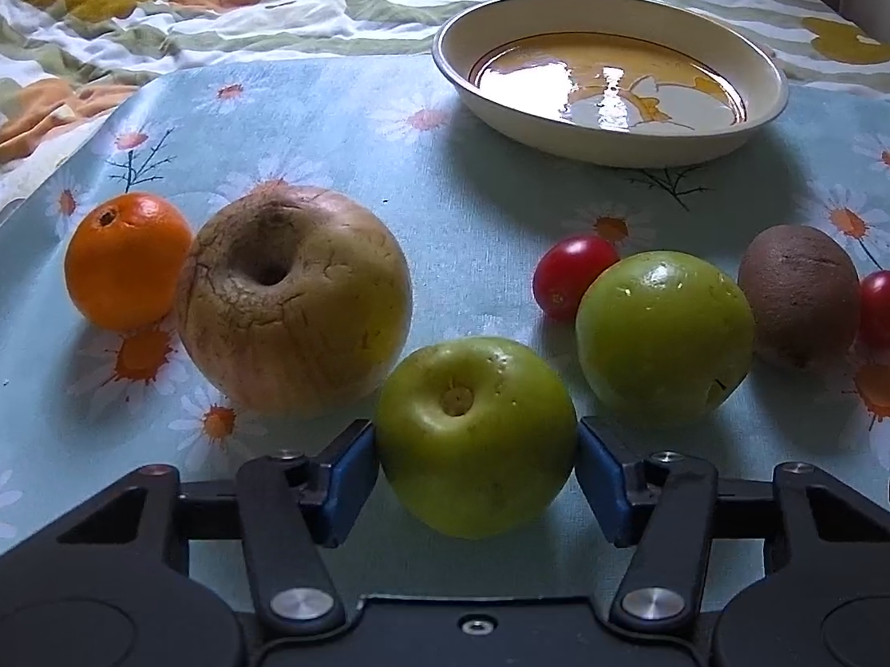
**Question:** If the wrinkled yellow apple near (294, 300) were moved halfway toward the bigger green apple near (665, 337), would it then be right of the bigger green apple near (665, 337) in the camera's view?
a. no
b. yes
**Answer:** a

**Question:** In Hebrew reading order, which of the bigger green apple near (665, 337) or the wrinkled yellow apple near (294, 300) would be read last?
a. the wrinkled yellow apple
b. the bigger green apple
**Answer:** a

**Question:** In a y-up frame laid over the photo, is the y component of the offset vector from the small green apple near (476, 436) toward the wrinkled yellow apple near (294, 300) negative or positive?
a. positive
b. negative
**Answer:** a

